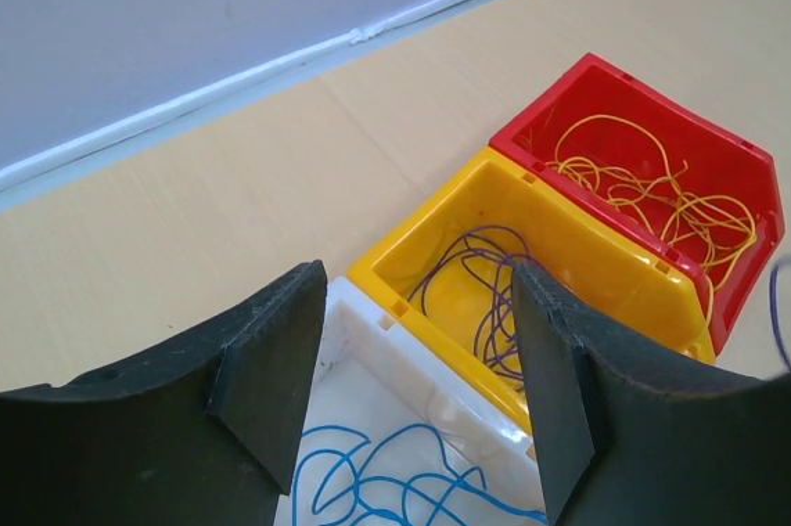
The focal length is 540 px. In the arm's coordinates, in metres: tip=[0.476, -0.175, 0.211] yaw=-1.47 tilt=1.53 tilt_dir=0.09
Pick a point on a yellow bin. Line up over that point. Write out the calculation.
Yellow bin: at (603, 266)
Where the gripper would land: (409, 444)
Gap right in the picture ≈ 0.110 m
Gap up in the picture ≈ 0.086 m
Picture right, in the arm's axes = (cos(yaw), sin(yaw)) = (cos(-1.47), sin(-1.47)) = (0.101, -0.995)
Picture up, in the arm's axes = (-sin(yaw), cos(yaw)) = (0.995, 0.101)
Move = gap right × picture right + gap up × picture up = 0.110 × (0.101, -0.995) + 0.086 × (0.995, 0.101) = (0.097, -0.101) m
New position = tip + move = (0.476, -0.175) + (0.097, -0.101) = (0.573, -0.276) m
Distance to move = √(0.097² + (-0.101)²) = 0.140 m
Already lined up (within 0.02 m)? 0.140 ≥ 0.02, so no
